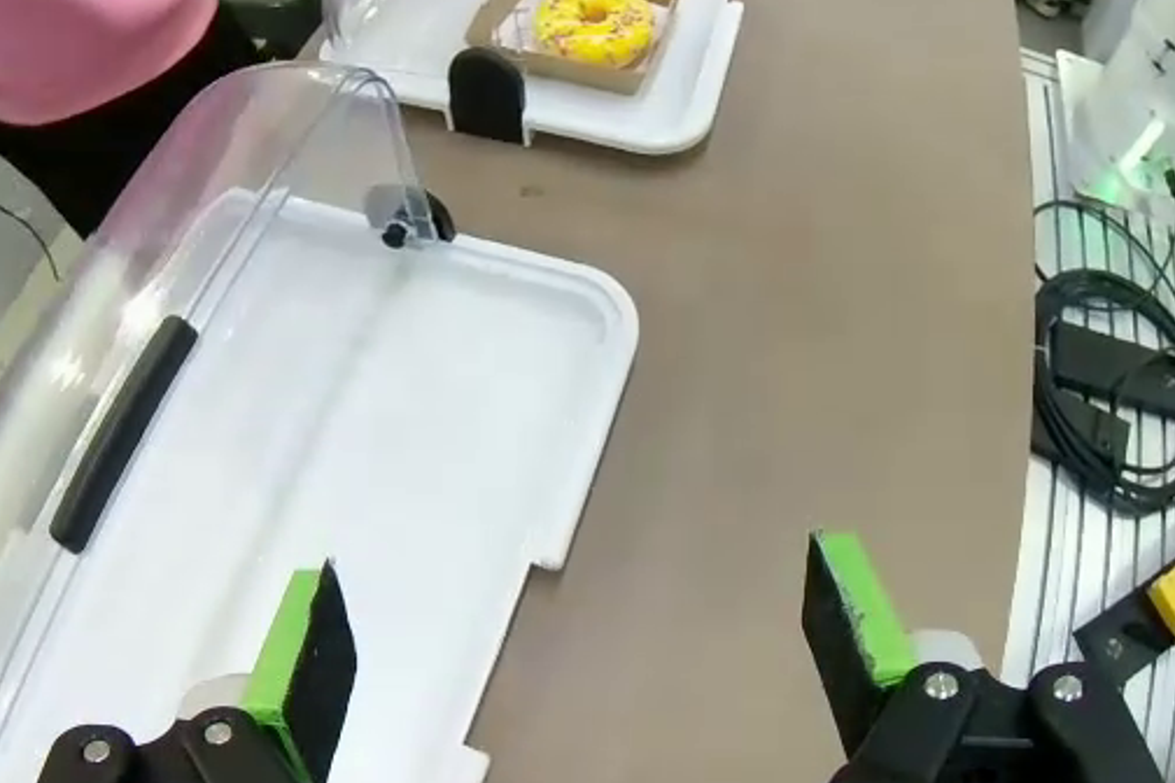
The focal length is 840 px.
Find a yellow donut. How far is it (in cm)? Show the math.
Pixel: (593, 22)
Edges: (538, 13), (651, 30)
Span in the image = √((651 − 538)² + (30 − 13)²) = 114 px
True span ≈ 8.8 cm
Depth = focal length × true span / span in the image = 840 × 8.8 / 114 = 64.8 cm
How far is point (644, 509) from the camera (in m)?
0.452
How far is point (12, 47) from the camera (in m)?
0.535
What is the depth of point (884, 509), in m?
0.447
